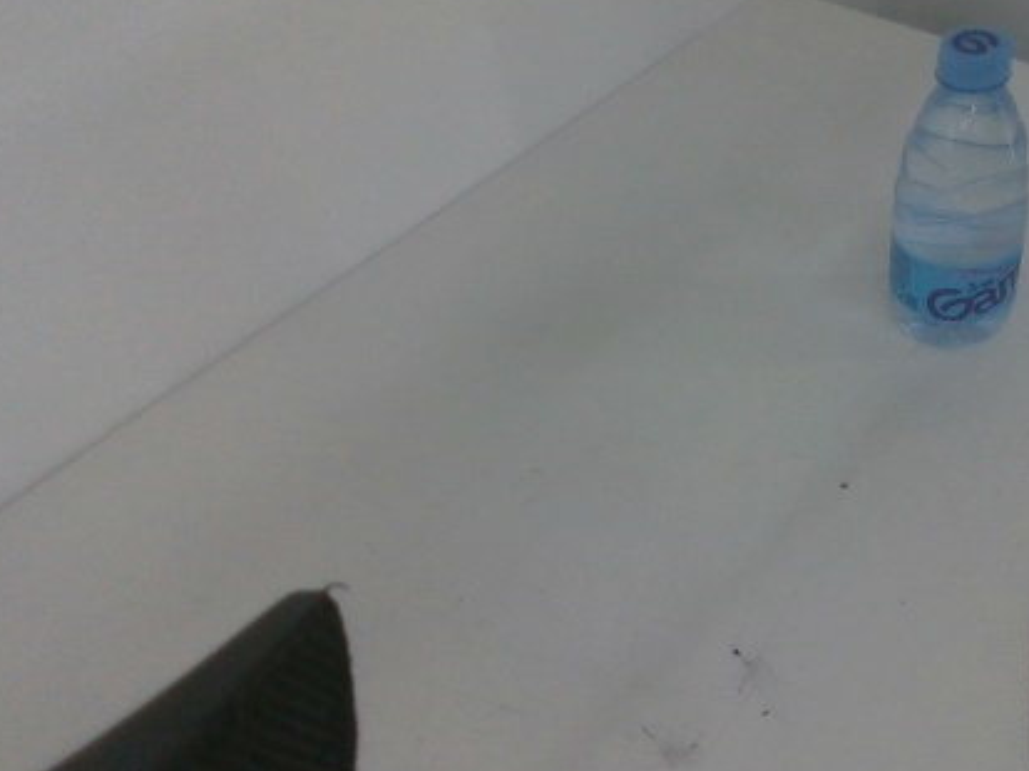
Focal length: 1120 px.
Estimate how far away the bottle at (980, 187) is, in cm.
51.0
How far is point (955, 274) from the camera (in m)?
0.541
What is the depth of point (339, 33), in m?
0.625
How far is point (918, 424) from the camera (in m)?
0.558
